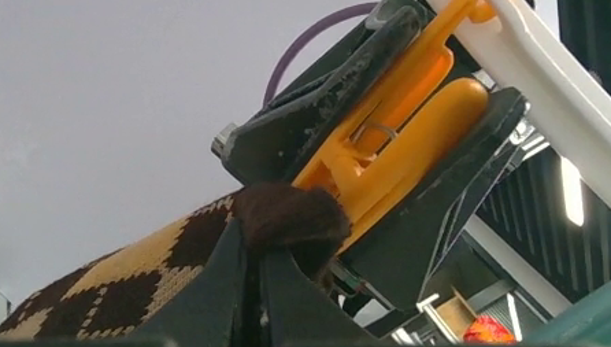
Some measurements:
Need depth of point <537, 243> from the camera. (Unit: m)
=> 4.285
What's the camera depth reading for point <225, 236> in m?
=> 0.128
What's the depth to point <2, 302> in m?
=> 0.815
Check the photo: how much farther is point <295, 158> than point <388, 66> in m?
=> 0.025
How far is point <251, 0> from point <225, 236> in m?
=> 0.670
